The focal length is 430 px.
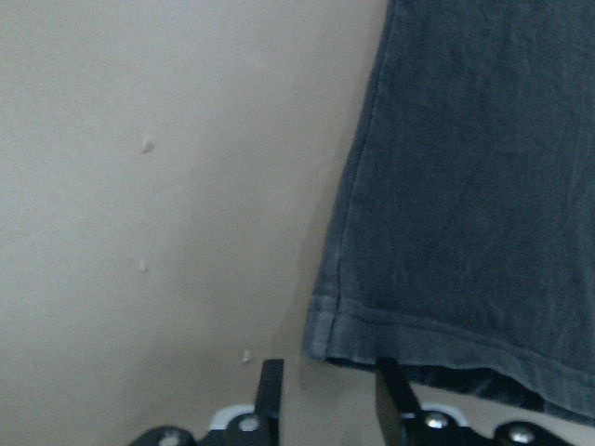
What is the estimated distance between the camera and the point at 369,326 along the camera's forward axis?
0.188 metres

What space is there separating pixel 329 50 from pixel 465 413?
186mm

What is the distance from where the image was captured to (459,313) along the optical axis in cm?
21.2

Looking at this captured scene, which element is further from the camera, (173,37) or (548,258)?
(548,258)

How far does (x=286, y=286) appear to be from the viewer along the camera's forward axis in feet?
0.590

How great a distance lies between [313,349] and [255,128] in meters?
0.095

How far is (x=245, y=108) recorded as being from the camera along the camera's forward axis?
181 mm

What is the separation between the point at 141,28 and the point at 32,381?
0.441 ft

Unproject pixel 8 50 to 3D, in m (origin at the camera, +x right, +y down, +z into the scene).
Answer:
(-0.102, -0.060, 0.149)

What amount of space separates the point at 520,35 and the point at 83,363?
0.272 meters

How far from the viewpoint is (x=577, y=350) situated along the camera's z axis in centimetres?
24.0

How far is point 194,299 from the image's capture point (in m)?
0.166

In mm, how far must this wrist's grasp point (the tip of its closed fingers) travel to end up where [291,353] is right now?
24

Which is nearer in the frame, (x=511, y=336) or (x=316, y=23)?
(x=316, y=23)

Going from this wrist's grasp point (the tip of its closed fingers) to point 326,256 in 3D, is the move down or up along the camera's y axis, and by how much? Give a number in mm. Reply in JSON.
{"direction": "up", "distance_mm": 43}

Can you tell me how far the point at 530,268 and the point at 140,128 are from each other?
0.207 metres

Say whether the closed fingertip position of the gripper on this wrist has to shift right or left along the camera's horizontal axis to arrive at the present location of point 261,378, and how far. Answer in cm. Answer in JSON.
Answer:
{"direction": "left", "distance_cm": 2.5}

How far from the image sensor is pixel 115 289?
156 millimetres

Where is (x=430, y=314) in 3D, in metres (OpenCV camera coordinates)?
(0.062, 0.044, 0.205)

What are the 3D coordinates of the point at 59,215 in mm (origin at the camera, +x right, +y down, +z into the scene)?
(-85, -3, 151)

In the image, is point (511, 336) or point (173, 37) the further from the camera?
point (511, 336)

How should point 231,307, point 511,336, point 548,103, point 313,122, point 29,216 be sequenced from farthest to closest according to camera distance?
1. point 548,103
2. point 511,336
3. point 313,122
4. point 231,307
5. point 29,216

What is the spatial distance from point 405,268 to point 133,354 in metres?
0.122

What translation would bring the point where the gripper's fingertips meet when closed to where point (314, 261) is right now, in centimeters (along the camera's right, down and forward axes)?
(-0.6, -4.1, 2.5)

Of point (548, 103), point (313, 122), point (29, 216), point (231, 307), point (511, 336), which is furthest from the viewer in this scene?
point (548, 103)

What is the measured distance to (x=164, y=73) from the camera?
16.9cm

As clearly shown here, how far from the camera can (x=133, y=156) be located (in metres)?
0.162
